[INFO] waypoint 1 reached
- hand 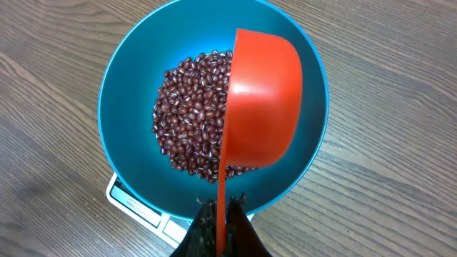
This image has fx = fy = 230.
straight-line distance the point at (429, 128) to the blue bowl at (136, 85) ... 290 mm
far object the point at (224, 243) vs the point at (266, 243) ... the point at (266, 243)
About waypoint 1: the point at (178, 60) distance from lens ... 223 mm
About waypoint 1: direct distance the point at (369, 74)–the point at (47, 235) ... 416 mm
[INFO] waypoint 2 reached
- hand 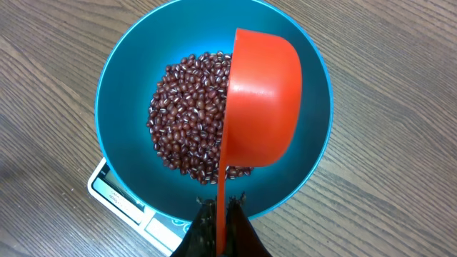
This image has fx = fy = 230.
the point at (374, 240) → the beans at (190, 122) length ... 226 mm
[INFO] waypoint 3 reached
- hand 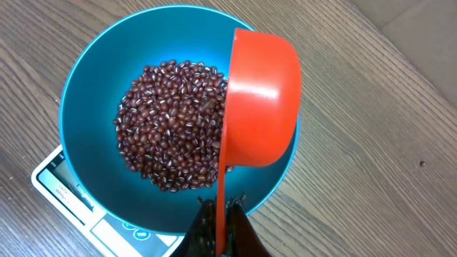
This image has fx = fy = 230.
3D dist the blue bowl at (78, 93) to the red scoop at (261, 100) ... 136 mm
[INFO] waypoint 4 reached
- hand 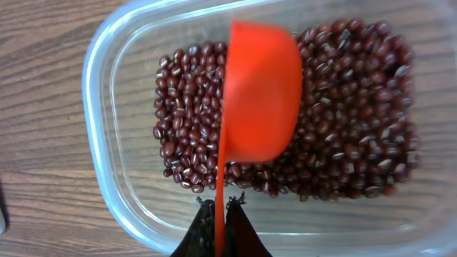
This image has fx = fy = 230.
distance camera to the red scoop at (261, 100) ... 100 mm
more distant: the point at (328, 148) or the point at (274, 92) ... the point at (328, 148)
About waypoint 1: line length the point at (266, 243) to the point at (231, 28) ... 214 mm
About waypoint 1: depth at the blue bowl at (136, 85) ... 203 mm
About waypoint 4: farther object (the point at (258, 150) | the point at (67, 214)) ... the point at (67, 214)
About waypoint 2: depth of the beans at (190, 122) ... 204 mm
